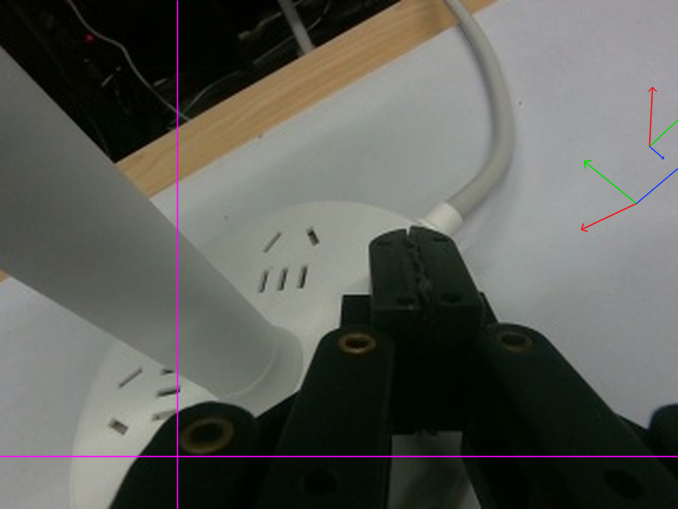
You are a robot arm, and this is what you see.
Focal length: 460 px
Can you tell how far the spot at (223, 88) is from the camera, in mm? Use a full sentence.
The distance from the camera to the spot at (223, 88) comes out to 1807 mm.

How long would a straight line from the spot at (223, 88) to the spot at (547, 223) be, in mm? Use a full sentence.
The distance separating the spot at (223, 88) and the spot at (547, 223) is roughly 1851 mm.

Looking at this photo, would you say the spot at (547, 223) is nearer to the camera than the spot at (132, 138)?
yes

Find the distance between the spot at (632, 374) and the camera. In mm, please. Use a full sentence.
The camera is separated from the spot at (632, 374) by 111 mm.

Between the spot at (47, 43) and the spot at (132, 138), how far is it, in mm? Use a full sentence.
The actual distance between the spot at (132, 138) and the spot at (47, 43) is close to 343 mm.

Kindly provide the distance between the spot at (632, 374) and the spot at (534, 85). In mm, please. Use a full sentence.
In the real scene, the spot at (632, 374) and the spot at (534, 85) are separated by 126 mm, point to point.

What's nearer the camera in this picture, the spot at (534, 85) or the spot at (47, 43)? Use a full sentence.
When the spot at (534, 85) and the spot at (47, 43) are compared by distance to the camera, the closer is the spot at (534, 85).

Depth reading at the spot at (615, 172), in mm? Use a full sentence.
The spot at (615, 172) lies at roughly 148 mm from the camera.

